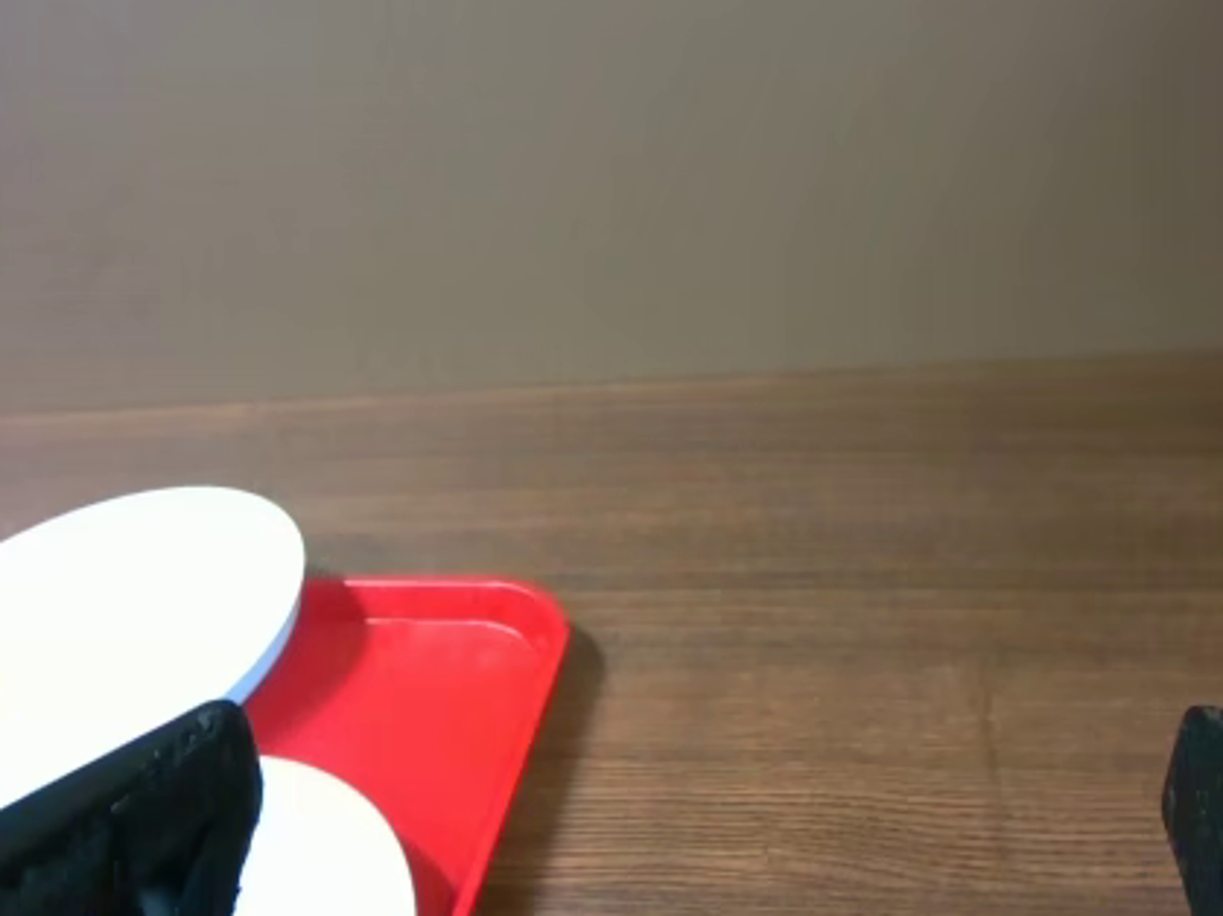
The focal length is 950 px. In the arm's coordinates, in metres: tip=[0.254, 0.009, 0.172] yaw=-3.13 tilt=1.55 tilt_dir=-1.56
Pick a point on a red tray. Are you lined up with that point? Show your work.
Red tray: pixel (401, 698)
Where the gripper would land if it went straight down: below the picture
Error right in the picture ~ -0.140 m
Error up in the picture ~ 0.214 m
Picture right, in the arm's axes = (cos(yaw), sin(yaw)) = (cos(-3.13), sin(-3.13)) = (-1.000, -0.012)
Picture up, in the arm's axes = (-sin(yaw), cos(yaw)) = (0.012, -1.000)
Move = error right * picture right + error up * picture up = -0.140 * (-1.000, -0.012) + 0.214 * (0.012, -1.000) = (0.143, -0.212) m
Goal = tip + move = (0.254, 0.009) + (0.143, -0.212) = (0.397, -0.203) m
Distance to move = sqrt(0.143**2 + (-0.212)**2) = 0.256 m
Lined up (within 0.02 m)? 0.256 >= 0.02, so no
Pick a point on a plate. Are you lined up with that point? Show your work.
Plate: pixel (109, 622)
Where the gripper would land if it went straight down: below the picture
Error right in the picture ~ -0.285 m
Error up in the picture ~ 0.261 m
Picture right, in the arm's axes = (cos(yaw), sin(yaw)) = (cos(-3.13), sin(-3.13)) = (-1.000, -0.012)
Picture up, in the arm's axes = (-sin(yaw), cos(yaw)) = (0.012, -1.000)
Move = error right * picture right + error up * picture up = -0.285 * (-1.000, -0.012) + 0.261 * (0.012, -1.000) = (0.288, -0.258) m
Goal = tip + move = (0.254, 0.009) + (0.288, -0.258) = (0.542, -0.249) m
Distance to move = sqrt(0.288**2 + (-0.258)**2) = 0.387 m
Lined up (within 0.02 m)? 0.387 >= 0.02, so no
